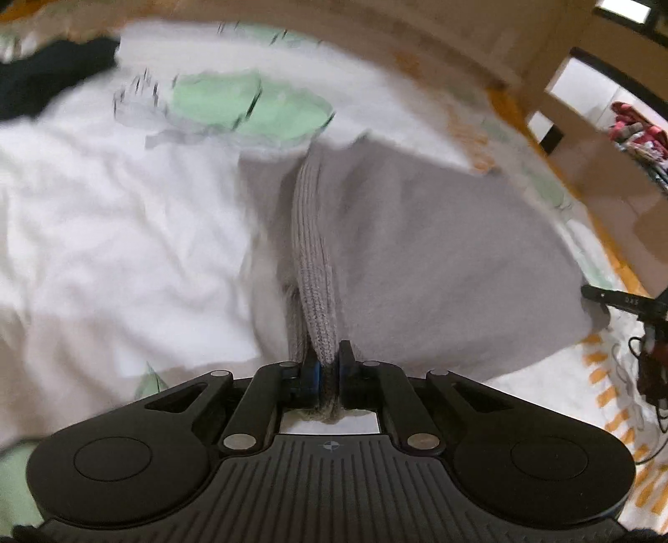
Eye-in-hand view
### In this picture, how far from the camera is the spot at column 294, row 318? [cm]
around 14.5 centimetres

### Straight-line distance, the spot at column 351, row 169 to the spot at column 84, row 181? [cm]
around 20.4 centimetres

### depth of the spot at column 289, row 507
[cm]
around 4.3 centimetres

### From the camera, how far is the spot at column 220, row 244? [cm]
around 17.8 centimetres

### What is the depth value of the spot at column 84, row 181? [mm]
around 162 millimetres

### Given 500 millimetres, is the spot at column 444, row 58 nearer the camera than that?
no

